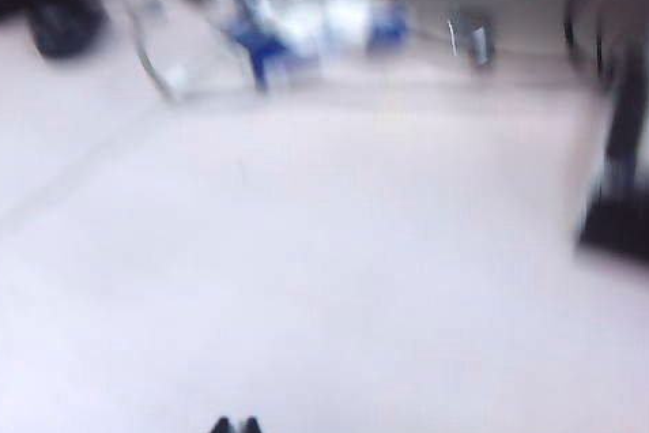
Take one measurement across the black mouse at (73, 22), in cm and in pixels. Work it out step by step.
Real span ≈ 6.6 cm
Endpoints: (34, 37), (102, 13)
Span in pixels = sqrt((102 - 34)^2 + (37 - 13)^2) = 72 px
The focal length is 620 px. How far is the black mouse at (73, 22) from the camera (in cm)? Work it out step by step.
Depth = focal length * real span / span in pixels = 620 * 6.6 / 72 = 56.8 cm
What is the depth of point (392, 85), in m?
0.57
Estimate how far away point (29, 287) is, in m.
0.36
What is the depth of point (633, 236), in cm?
37.6
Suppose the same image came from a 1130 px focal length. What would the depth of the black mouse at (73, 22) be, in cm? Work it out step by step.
Depth = focal length * real span / span in pixels = 1130 * 6.6 / 72 = 103.6 cm
